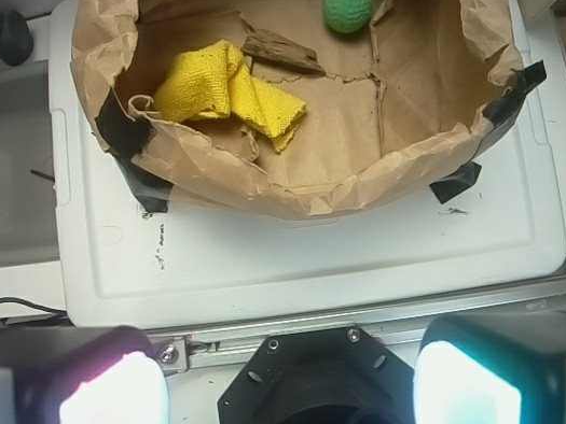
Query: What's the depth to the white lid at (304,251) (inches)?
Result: 10.9 inches
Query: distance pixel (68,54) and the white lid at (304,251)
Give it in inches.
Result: 10.3 inches
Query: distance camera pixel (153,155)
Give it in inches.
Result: 6.7 inches
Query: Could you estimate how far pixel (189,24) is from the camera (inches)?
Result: 11.4 inches
